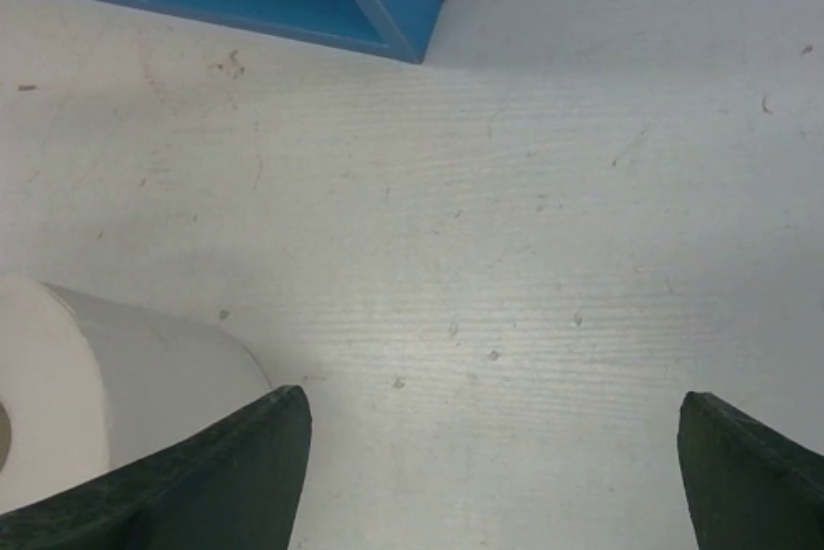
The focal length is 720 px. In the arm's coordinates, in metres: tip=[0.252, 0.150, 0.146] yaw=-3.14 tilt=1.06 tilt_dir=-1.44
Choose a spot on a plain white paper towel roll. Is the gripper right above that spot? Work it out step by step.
Plain white paper towel roll: at (58, 367)
Spot straight below the gripper: (582, 423)
Error right in the image ≈ -0.155 m
Error up in the image ≈ 0.016 m
Image right, in the arm's axes = (cos(yaw), sin(yaw)) = (cos(-3.14), sin(-3.14)) = (-1.000, -0.002)
Image up, in the arm's axes = (-sin(yaw), cos(yaw)) = (0.002, -1.000)
Move = error right × image right + error up × image up = -0.155 × (-1.000, -0.002) + 0.016 × (0.002, -1.000) = (0.155, -0.016) m
New position = tip + move = (0.252, 0.150) + (0.155, -0.016) = (0.407, 0.134) m
Length of the move = √(0.155² + (-0.016)²) = 0.156 m
Lined up (within 0.02 m)? 0.156 ≥ 0.02, so no
